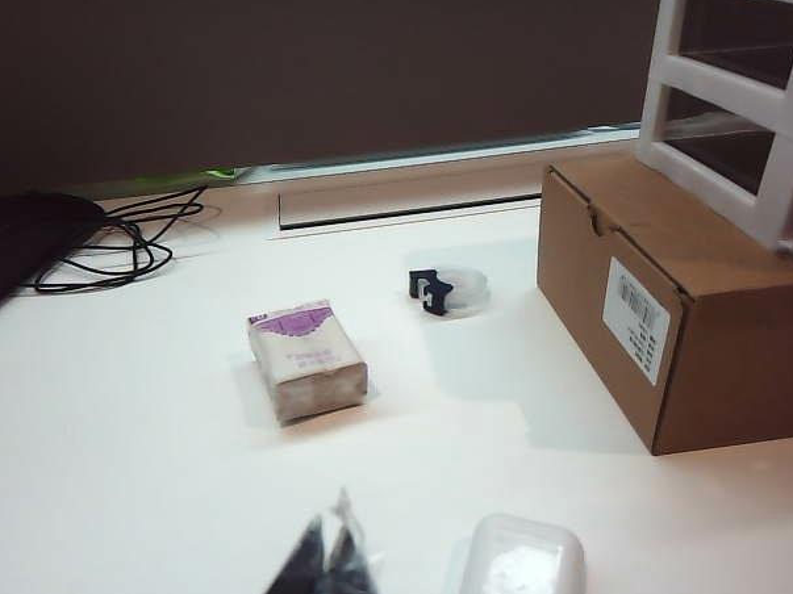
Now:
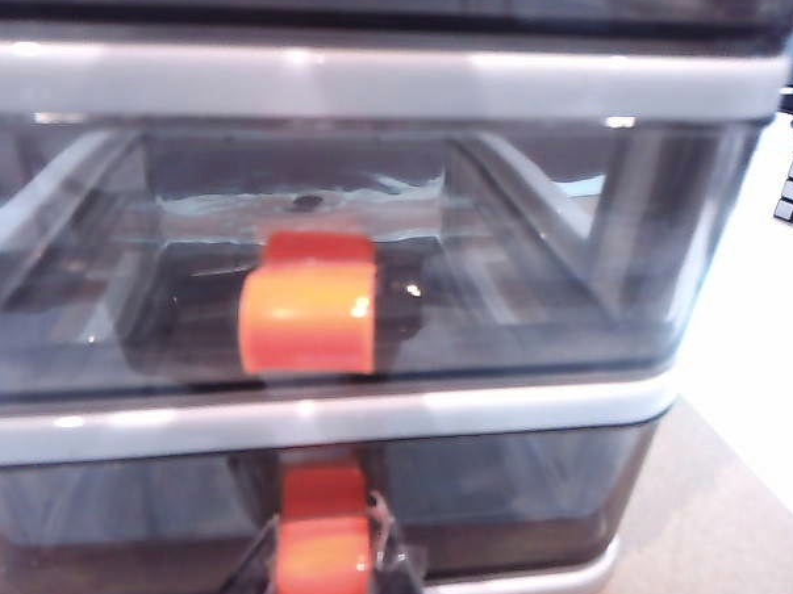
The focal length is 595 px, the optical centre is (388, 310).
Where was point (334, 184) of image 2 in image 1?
out of view
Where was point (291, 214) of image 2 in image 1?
out of view
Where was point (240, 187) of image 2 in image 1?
out of view
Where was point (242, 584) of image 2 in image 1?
on the gripper
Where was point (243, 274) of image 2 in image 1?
out of view
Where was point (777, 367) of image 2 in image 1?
out of view
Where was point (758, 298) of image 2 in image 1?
out of view
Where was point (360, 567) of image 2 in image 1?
out of view
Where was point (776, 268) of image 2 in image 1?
out of view
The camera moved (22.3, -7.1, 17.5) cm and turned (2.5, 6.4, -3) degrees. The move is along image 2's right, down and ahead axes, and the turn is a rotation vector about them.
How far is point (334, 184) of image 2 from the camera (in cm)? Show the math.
Match in image 1: out of view, so can't triangulate
Depth by eye: about 8.5 cm
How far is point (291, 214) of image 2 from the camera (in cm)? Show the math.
Match in image 1: out of view, so can't triangulate
Depth by eye: about 8.6 cm
